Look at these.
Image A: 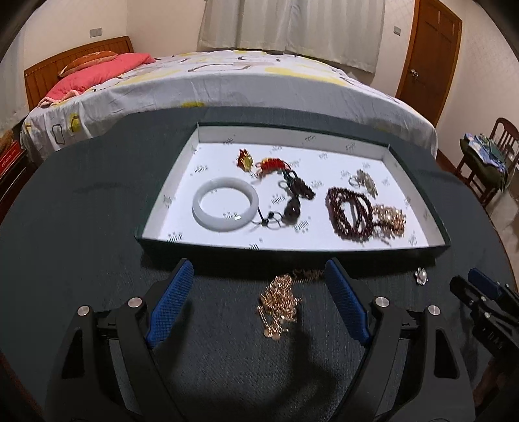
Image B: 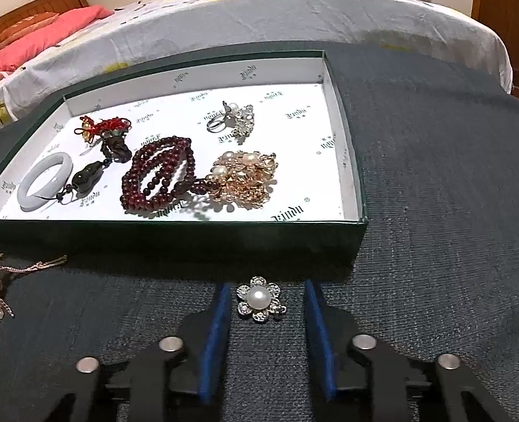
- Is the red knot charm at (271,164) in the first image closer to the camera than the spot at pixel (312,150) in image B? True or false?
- false
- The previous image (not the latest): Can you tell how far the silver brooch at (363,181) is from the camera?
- about 25.5 cm
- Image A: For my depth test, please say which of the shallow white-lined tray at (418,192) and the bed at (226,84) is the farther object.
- the bed
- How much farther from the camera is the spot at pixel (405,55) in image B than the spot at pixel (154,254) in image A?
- 21.6 cm
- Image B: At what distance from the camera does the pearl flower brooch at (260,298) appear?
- about 12.1 cm
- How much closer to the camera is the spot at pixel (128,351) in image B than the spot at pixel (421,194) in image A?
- 9.8 cm
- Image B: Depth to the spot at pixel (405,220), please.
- about 14.6 cm
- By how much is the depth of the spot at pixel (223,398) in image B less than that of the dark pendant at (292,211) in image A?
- 9.8 cm
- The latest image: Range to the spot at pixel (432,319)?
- about 10.7 cm
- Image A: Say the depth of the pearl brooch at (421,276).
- about 15.6 cm
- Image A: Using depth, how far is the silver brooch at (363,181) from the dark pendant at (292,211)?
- about 13.5 cm
